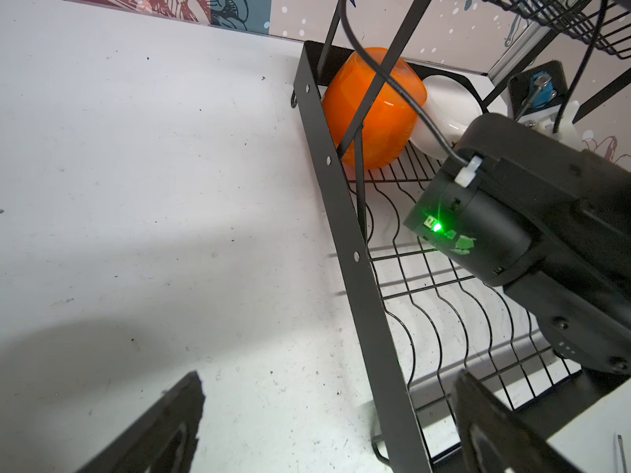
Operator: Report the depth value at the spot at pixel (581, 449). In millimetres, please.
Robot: Depth: 280 millimetres.
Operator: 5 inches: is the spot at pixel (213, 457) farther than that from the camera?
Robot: yes
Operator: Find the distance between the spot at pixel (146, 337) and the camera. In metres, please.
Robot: Close to 0.208 metres.
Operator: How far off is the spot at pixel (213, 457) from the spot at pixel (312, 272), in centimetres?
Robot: They're about 15.1 centimetres apart.
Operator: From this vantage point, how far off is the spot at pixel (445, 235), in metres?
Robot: Close to 0.138 metres.
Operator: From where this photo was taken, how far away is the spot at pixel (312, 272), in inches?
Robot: About 10.6 inches from the camera.
